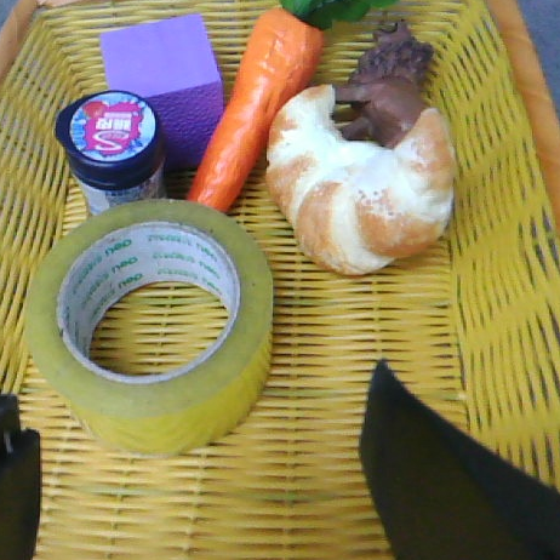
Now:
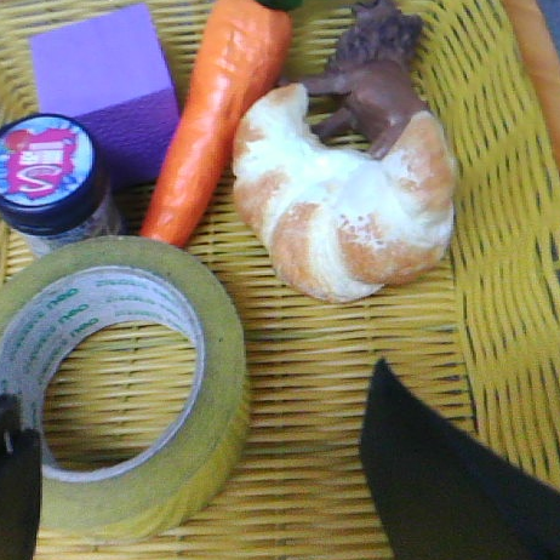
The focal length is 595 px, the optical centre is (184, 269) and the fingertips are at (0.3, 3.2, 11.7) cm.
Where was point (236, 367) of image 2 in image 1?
[265, 307]
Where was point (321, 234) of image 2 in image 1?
[342, 207]
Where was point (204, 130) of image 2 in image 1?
[245, 120]
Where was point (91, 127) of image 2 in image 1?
[152, 107]
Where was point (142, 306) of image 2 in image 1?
[182, 264]
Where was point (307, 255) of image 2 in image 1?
[328, 225]
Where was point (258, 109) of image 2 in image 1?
[293, 103]
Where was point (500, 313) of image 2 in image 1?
[488, 289]
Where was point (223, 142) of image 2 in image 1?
[260, 132]
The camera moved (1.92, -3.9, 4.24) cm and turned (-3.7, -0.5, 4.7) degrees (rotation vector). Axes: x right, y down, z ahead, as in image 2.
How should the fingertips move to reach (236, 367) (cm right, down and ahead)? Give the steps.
Match in image 1: (265, 307)
Lens distortion: small
Without the rotation = (265, 307) rotated by (3.7, 0.5, -4.7) degrees = (271, 262)
Parallax in y = 262 - 367 = -105 px
Pixels from centre = 262 - 269 = -7 px
Depth = (focal length * move down - pixels from centre * move ahead) / parallax = (595 * (-3.9) - (-7) * 4.24) / (-105) = (-2320.5 - (-29.68)) / (-105) = -2290.82 / (-105) = 21.8 cm
Right of the camera = (x - centre x) * depth / focal length = (236 - 184) * 21.8 / 595 = 1.9 cm
Down from the camera = (y - centre y) * depth / focal length = (367 - 269) * 21.8 / 595 = 3.6 cm
From the fingertips = (right, down, depth) - fingertips = (1.9, 3.6, 21.8) - (0.3, 3.2, 11.7) = (1.6, 0.4, 10.1) cm
Between the fingers? no
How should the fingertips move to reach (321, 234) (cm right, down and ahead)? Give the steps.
Match in image 1: (342, 207)
Lens distortion: small
Without the rotation = (342, 207) rotated by (3.7, 0.5, -4.7) degrees = (342, 155)
Parallax in y = 155 - 234 = -79 px
Pixels from centre = 155 - 269 = -114 px
Depth = (focal length * move down - pixels from centre * move ahead) / parallax = (595 * (-3.9) - (-114) * 4.24) / (-79) = (-2320.5 - (-483.36)) / (-79) = -1837.14 / (-79) = 23.3 cm
Right of the camera = (x - centre x) * depth / focal length = (321 - 184) * 23.3 / 595 = 5.4 cm
Down from the camera = (y - centre y) * depth / focal length = (234 - 269) * 23.3 / 595 = -1.4 cm
From the fingertips = (right, down, depth) - fingertips = (5.4, -1.4, 23.3) - (0.3, 3.2, 11.7) = (5.1, -4.6, 11.6) cm
Between the fingers? no
